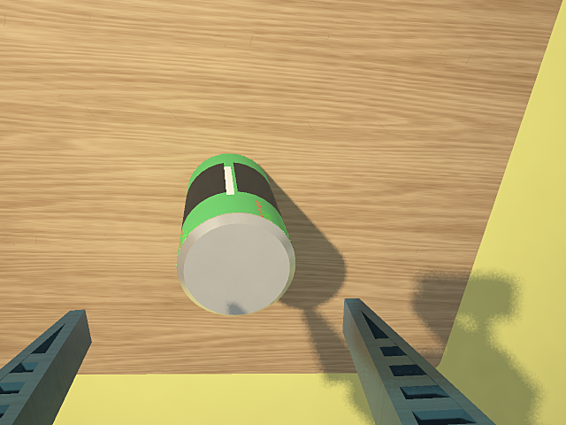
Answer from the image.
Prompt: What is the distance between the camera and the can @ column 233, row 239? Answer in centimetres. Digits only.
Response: 21.7

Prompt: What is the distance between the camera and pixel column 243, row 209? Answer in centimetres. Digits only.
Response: 22.2

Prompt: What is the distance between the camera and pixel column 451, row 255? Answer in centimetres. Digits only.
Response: 39.5

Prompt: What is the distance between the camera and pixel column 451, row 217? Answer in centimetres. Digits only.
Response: 37.9

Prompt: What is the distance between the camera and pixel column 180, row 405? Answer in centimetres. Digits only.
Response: 42.3

